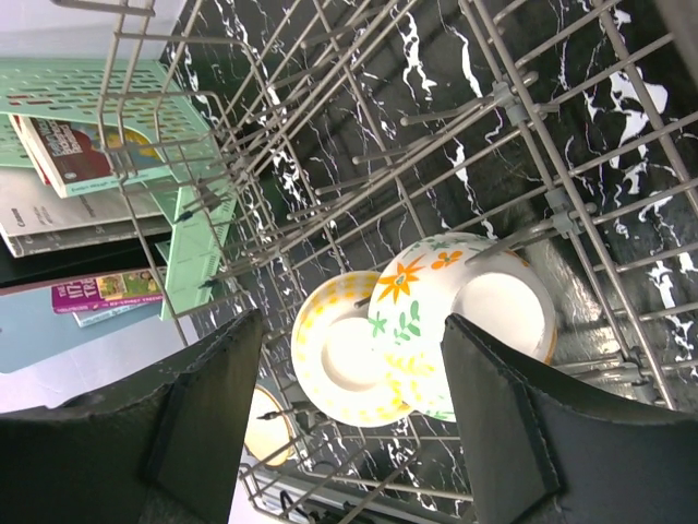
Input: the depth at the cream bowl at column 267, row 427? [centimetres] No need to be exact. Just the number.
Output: 58
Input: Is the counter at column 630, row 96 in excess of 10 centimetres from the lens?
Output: yes
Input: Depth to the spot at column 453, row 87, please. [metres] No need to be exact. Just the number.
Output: 0.33
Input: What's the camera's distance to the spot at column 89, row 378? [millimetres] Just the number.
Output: 775
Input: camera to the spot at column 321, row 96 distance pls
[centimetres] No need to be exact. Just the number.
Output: 43
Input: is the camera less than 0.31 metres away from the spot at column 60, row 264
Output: no
